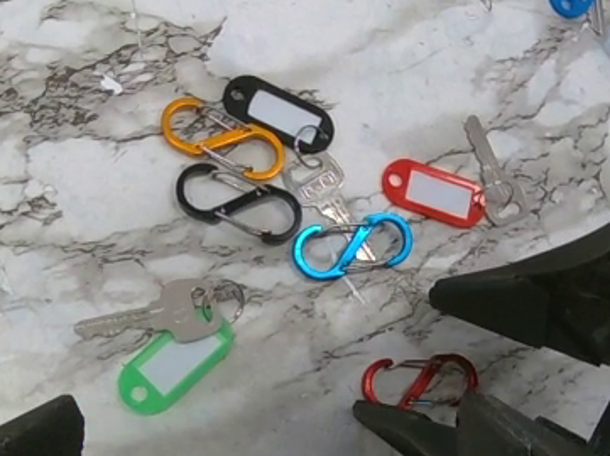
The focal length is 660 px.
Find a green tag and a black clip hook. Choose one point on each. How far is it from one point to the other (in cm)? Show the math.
Green tag: pixel (163, 374), depth ≈ 24.6 cm
Black clip hook: pixel (255, 193), depth ≈ 26.4 cm
Offset in the image plane ≈ 7.8 cm
Depth offset = 26.4 - 24.6 = 1.8 cm
Straight-line distance = sqrt(offset in the image plane^2 + depth offset^2) = sqrt(7.8^2 + 1.8^2) = 8.0 cm
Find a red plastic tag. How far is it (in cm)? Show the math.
Pixel: (421, 188)
Edge pixels: (382, 174), (484, 211)
Span in the image = sqrt((484 - 382)^2 + (211 - 174)^2) = 109 px
Physical span ≈ 4.9 cm
Distance = focal length * physical span / span in the image = 660 * 4.9 / 109 = 29.7 cm
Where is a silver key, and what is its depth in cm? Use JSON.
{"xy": [173, 311], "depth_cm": 25.1}
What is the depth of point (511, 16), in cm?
32.1
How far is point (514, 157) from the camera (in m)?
0.308
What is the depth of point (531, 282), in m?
0.226
